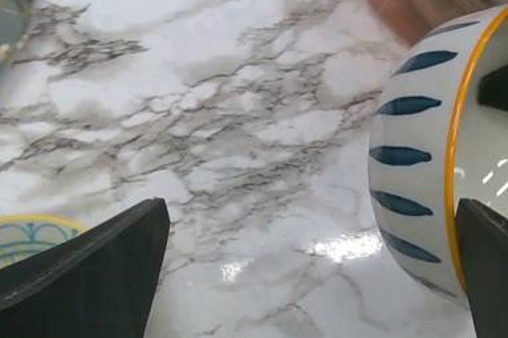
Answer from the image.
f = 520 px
Someone facing the camera is told to glance toward the white bowl near (444, 149). With 12 o'clock straight ahead, should they glance nearer 9 o'clock or 3 o'clock? Format: JSON
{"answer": "9 o'clock"}
Which side of the photo is the white bowl near (444, 149) not on, right or left? Format: JSON
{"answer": "left"}
